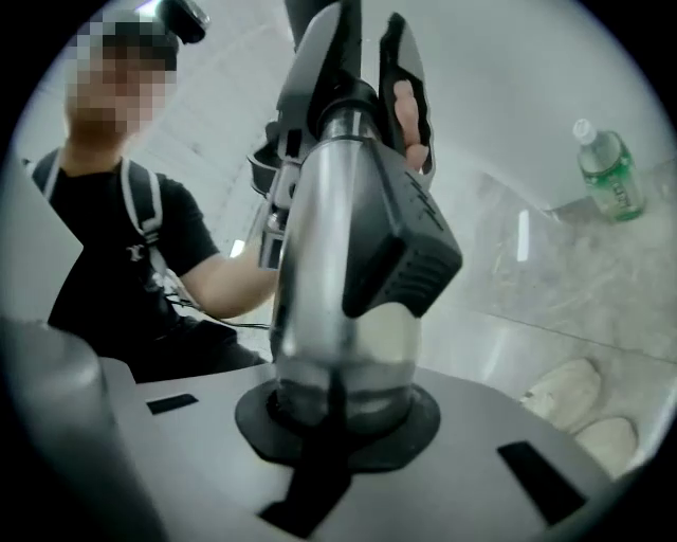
<question>Length of the straight line joining the point at (244, 167) and the point at (231, 165) (m)?</question>
<answer>0.3 m.</answer>
<question>Tell me the distance from the viewpoint to the point at (227, 178). I need it in m.</question>
<answer>2.2 m.</answer>
<question>What's the camera's distance to the point at (231, 165) (m)?</question>
<answer>2.2 m.</answer>
<question>What's the depth of the point at (244, 167) in this frame (m)?</question>
<answer>2.4 m.</answer>
